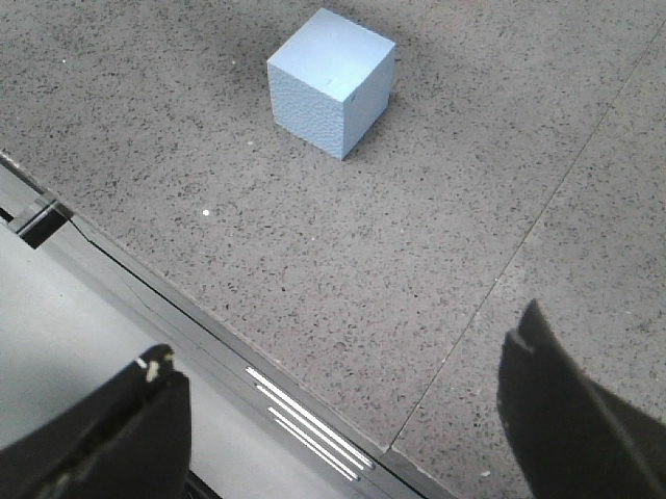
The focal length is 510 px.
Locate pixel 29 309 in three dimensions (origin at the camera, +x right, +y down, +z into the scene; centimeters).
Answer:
(-71.0, 17.0, 122.3)

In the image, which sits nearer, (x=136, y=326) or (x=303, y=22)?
(x=303, y=22)

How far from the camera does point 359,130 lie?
0.357 metres

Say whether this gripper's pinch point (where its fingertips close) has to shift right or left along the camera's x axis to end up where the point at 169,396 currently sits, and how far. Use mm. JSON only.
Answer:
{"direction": "left", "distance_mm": 35}

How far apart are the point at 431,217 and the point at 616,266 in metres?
0.118

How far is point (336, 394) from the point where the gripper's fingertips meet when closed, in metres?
0.178

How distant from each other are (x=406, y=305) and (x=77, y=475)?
0.252 m

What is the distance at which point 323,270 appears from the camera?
1.049 feet

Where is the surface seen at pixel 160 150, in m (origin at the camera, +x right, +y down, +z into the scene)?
(-0.119, -0.061, 0.361)

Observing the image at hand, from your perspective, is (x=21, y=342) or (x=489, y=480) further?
(x=21, y=342)

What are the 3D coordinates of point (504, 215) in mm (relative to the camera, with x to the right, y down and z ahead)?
(115, -14, 340)

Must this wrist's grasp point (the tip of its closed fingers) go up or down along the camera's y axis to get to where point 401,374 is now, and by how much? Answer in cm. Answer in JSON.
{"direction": "down", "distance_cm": 4.6}

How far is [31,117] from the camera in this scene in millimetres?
372

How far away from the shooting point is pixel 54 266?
4.177ft

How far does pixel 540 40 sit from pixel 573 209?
160mm

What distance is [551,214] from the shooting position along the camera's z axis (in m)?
0.341

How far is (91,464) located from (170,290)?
25.8 centimetres

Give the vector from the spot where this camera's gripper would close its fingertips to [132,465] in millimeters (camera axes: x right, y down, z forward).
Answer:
(-37, 7, -27)

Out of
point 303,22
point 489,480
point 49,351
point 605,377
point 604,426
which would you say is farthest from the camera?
point 49,351

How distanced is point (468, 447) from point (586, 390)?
0.207 metres

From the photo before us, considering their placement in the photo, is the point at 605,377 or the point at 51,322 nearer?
the point at 605,377

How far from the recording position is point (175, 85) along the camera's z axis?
0.389 meters

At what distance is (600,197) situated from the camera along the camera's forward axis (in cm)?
34.8

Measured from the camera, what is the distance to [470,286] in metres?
0.316

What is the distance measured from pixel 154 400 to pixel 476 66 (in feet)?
1.240

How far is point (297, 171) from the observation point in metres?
0.355

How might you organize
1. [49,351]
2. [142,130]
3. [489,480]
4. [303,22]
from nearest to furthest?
[489,480] → [142,130] → [303,22] → [49,351]
